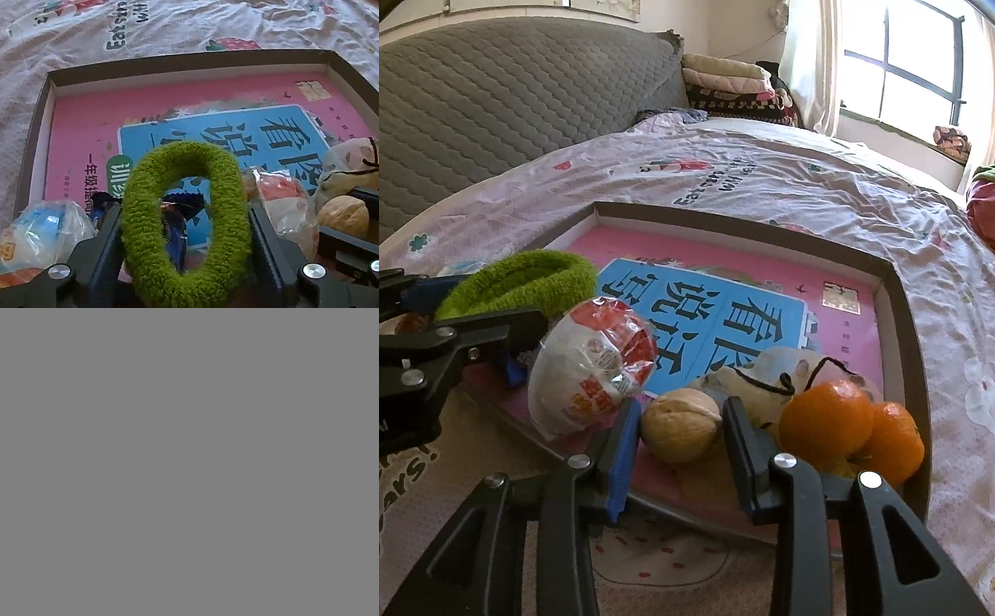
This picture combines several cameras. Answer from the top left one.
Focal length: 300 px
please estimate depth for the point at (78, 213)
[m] Approximately 0.115 metres.
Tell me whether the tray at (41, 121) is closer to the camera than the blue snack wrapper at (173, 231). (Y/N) N
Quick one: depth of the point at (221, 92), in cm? Somewhere near 27.3 centimetres.
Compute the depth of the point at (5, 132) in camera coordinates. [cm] About 22.1 centimetres from the camera.
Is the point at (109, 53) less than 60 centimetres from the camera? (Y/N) Y
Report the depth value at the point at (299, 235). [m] Somewhere near 0.121 metres.
